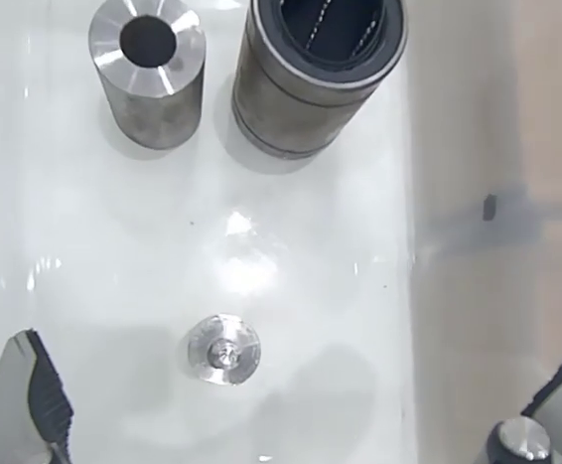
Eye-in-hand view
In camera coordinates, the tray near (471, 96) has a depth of 0.19 m.
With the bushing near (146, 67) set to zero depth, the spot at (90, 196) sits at 0.03 m.
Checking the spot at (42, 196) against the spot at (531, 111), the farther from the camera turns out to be the spot at (42, 196).
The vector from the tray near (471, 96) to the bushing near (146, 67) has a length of 0.12 m.
